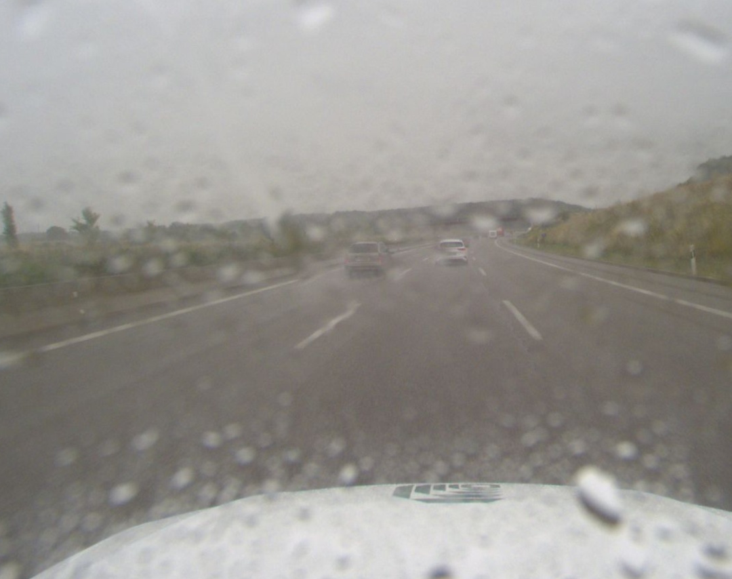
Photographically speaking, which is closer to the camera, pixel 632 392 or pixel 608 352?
pixel 632 392

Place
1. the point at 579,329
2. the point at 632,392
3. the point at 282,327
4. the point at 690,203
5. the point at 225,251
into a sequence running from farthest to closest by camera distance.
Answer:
the point at 690,203
the point at 225,251
the point at 282,327
the point at 579,329
the point at 632,392

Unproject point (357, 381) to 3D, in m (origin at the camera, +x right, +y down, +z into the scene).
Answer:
(-0.05, 0.95, 7.20)

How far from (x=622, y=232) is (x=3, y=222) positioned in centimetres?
4623

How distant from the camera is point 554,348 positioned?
8.81 m

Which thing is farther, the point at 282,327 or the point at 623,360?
the point at 282,327

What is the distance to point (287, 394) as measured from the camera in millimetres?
6687

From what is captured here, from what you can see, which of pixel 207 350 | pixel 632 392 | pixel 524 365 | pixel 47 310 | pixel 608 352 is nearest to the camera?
pixel 632 392

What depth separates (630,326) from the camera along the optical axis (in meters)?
10.7

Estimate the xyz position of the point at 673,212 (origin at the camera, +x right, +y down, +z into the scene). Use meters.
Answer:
(19.76, -4.83, 39.85)

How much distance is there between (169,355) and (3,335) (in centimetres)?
359

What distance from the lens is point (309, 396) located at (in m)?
6.59

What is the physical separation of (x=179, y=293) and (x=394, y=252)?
8.87 m

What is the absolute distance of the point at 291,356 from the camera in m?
8.80

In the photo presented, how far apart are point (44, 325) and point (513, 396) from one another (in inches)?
357

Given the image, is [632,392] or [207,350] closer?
[632,392]

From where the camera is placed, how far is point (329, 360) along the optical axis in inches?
328

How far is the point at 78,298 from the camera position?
1330cm

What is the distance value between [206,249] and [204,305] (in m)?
4.73

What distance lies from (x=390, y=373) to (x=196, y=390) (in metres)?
2.07

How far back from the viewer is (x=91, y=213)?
201 feet

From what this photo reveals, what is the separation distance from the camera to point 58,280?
13196mm

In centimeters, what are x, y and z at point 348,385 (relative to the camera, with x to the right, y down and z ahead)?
(-15, 97, 702)
